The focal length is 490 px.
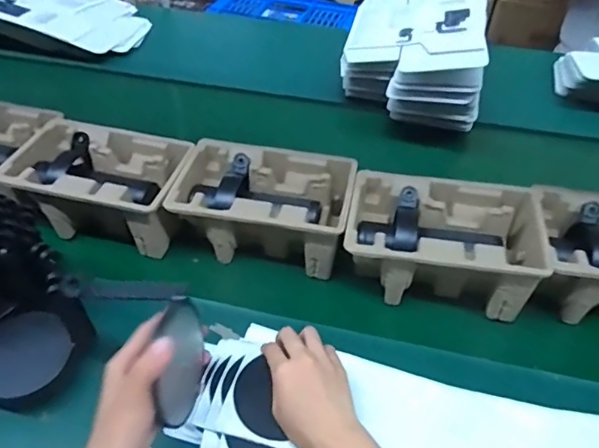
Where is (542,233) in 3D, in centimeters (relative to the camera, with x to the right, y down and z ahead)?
(28.0, 1.1, 57.2)

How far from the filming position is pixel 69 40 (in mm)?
1072

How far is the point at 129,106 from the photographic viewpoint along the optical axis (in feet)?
4.147

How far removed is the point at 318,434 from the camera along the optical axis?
426mm

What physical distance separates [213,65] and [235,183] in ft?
1.903

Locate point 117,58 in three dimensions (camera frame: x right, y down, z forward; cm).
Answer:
(-40.3, -36.8, 109.6)

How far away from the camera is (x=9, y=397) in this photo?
50.3 cm

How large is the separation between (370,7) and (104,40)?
608 millimetres

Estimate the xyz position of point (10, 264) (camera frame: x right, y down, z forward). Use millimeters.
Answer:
(-303, 42, 520)

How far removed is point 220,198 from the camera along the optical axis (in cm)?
62.5

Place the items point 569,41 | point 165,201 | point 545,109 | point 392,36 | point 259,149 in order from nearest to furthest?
point 165,201 → point 259,149 → point 392,36 → point 545,109 → point 569,41

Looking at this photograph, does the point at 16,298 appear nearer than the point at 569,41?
Yes

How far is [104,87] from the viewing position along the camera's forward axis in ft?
3.984

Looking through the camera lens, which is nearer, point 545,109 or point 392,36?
point 392,36

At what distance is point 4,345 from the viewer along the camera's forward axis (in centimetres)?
53.3

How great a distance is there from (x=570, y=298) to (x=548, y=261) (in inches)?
3.09

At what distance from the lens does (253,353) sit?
54.0 cm

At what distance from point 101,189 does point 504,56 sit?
94.3 cm

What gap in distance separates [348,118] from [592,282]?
59.9cm

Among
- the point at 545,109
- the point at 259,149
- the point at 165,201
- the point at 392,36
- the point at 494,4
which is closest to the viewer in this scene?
the point at 165,201

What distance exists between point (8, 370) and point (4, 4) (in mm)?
959

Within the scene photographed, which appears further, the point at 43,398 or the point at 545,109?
the point at 545,109

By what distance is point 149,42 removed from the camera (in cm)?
116.6
